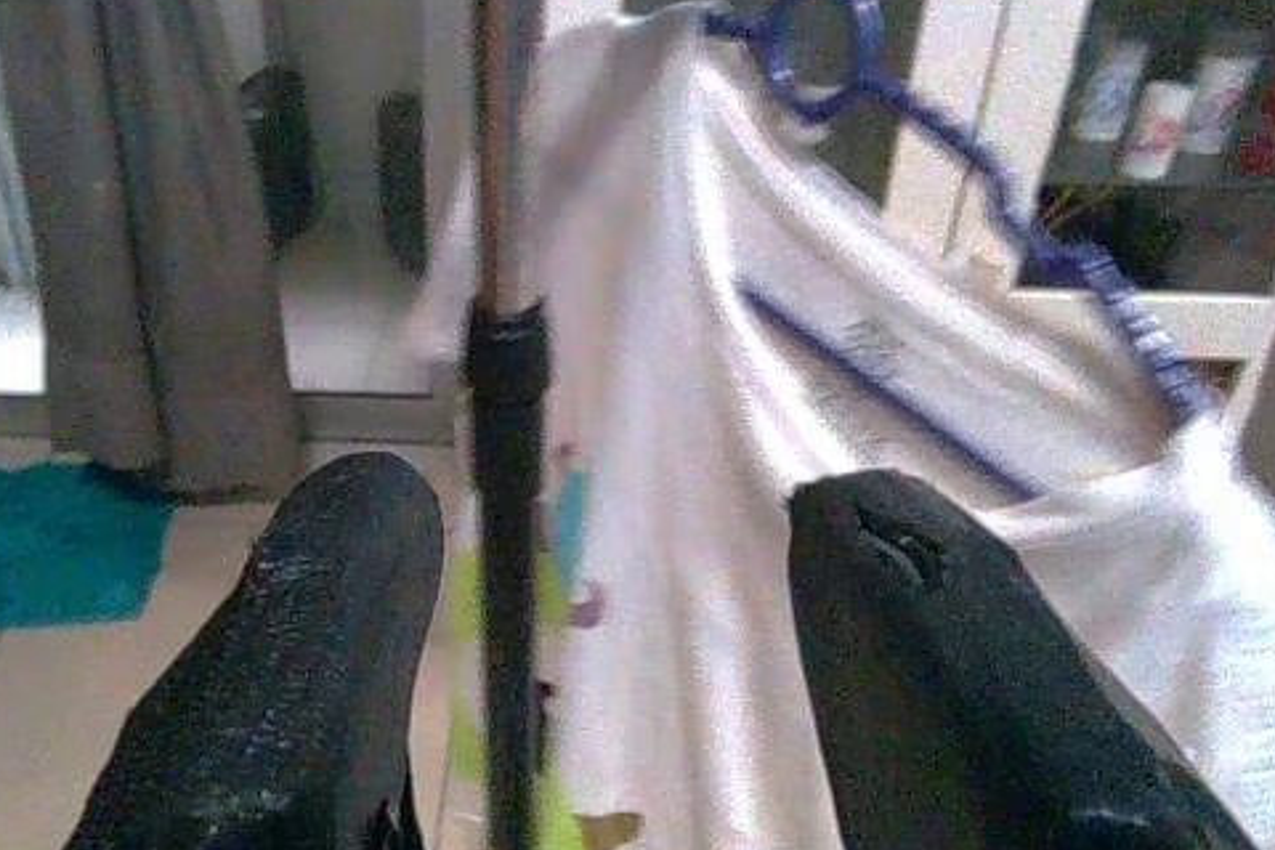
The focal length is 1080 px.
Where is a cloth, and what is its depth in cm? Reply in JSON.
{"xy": [166, 365], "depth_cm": 124.5}
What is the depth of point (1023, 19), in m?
0.826
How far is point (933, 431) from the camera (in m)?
0.324
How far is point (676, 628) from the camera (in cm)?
42.8
